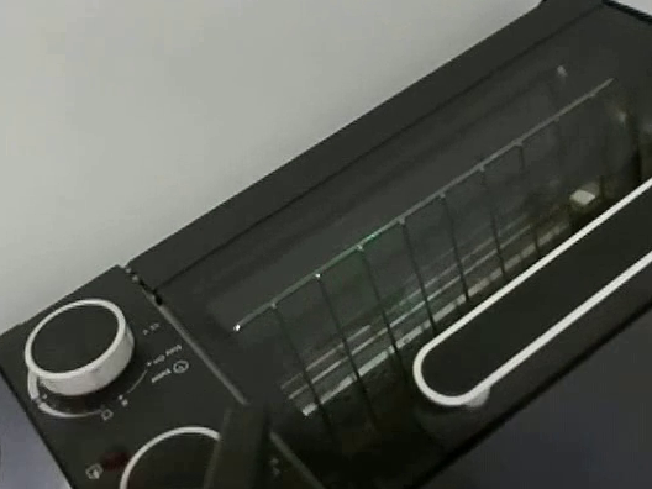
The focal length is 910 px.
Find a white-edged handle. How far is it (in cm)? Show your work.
Position in the image: (624, 243)
Opposite edges: (603, 212), (646, 267)
Span in the image = √((646 - 603)² + (267 - 212)²) = 70 px
Real span ≈ 2.7 cm
Distance from the camera = focal length · real span / span in the image = 910 · 2.7 / 70 = 35.1 cm
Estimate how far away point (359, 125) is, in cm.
45.3
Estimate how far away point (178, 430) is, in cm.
34.2
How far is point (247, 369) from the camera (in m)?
0.379
